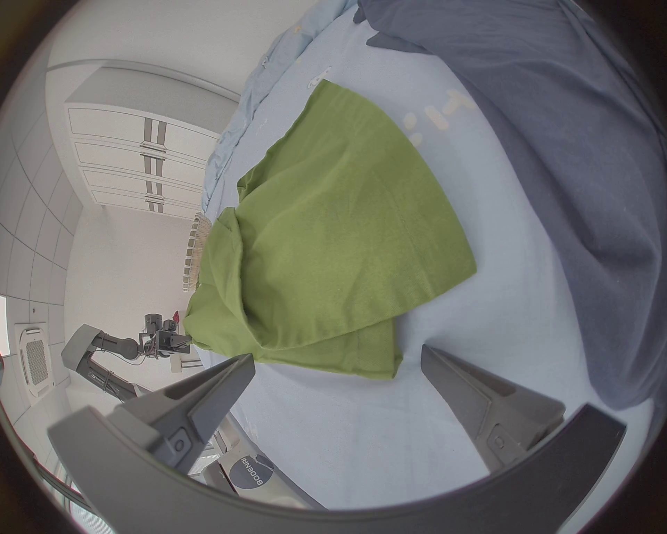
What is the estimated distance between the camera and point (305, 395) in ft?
0.450

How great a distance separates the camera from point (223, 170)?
0.728m

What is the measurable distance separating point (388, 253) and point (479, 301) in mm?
49

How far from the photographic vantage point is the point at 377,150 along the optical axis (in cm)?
9.0

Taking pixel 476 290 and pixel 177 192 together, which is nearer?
pixel 476 290

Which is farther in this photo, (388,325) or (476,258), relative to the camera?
(388,325)

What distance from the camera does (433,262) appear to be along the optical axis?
0.257 feet

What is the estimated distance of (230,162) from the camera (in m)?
0.591

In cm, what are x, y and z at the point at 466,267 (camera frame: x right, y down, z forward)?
(6.1, 0.0, 7.0)

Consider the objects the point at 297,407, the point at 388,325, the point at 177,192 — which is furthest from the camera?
the point at 177,192

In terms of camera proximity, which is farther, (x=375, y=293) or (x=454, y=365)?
(x=375, y=293)

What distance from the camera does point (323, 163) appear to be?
124 mm

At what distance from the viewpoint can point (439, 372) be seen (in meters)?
0.067

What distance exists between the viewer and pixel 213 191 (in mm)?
874

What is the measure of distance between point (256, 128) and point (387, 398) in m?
0.601

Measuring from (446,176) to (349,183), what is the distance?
0.054 m

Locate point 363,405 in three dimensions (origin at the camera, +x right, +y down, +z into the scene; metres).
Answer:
(0.020, 0.088, 0.097)

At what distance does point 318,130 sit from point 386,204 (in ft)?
0.404

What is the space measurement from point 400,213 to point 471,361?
78 millimetres

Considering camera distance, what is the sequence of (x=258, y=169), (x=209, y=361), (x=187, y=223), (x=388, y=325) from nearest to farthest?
(x=388, y=325)
(x=258, y=169)
(x=209, y=361)
(x=187, y=223)

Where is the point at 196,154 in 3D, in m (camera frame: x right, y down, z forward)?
(-1.117, -0.924, 1.110)

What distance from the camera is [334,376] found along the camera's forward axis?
0.118 m

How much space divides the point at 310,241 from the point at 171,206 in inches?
100.31
